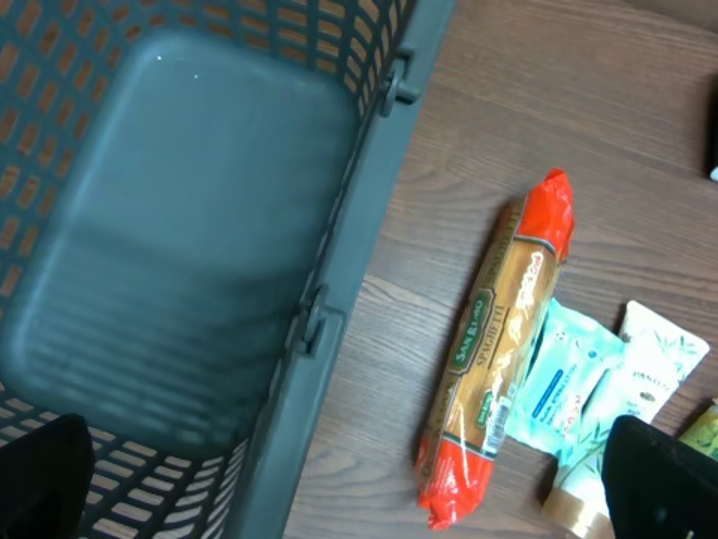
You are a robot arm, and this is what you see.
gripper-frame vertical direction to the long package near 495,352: down
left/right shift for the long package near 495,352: right 12.9 centimeters
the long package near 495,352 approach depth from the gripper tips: 26.1 centimeters
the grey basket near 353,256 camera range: 18.4 centimeters
